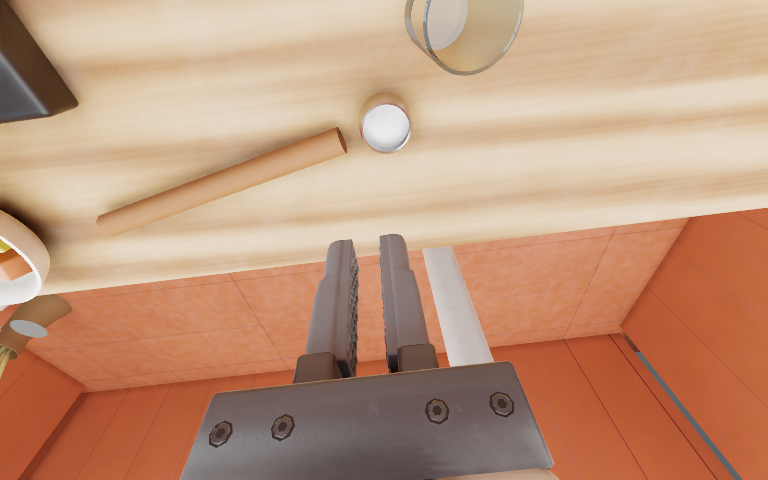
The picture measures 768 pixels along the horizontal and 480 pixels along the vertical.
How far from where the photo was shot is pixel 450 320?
2.335 feet

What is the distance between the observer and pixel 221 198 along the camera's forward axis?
0.225 meters

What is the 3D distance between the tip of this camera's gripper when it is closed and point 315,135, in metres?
0.101

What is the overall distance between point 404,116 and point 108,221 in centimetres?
22.3

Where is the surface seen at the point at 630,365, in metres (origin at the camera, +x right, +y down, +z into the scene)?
(1.409, 0.717, 1.690)

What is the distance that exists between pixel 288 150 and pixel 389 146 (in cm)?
6.6

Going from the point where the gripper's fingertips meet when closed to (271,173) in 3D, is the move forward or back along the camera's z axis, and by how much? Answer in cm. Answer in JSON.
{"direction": "forward", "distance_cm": 6.6}

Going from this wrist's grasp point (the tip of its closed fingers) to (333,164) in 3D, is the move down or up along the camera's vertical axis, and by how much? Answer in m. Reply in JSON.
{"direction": "up", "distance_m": 0.059}

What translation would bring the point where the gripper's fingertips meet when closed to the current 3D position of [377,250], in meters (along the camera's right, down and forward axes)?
(0.001, 0.004, 0.136)

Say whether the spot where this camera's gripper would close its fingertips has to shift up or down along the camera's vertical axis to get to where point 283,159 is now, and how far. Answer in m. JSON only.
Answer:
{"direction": "up", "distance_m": 0.057}

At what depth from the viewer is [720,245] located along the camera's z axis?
119.3 centimetres

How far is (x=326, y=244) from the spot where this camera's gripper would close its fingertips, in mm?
135

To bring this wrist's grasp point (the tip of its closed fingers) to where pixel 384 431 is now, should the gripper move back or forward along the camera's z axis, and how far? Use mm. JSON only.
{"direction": "back", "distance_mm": 72}

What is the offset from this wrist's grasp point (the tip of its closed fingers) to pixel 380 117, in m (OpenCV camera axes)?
(0.005, -0.082, 0.056)

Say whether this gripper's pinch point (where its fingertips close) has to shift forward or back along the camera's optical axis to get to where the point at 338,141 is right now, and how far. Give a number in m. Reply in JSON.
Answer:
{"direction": "forward", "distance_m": 0.055}

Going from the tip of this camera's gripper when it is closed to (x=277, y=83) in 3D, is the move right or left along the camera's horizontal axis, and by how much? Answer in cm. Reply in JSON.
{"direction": "left", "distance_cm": 5.8}

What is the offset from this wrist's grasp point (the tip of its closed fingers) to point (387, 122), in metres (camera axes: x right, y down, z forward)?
(0.009, -0.080, 0.058)

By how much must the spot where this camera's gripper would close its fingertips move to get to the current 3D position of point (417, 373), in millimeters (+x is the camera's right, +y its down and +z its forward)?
(14, 25, -64)

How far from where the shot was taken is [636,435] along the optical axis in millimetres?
1435
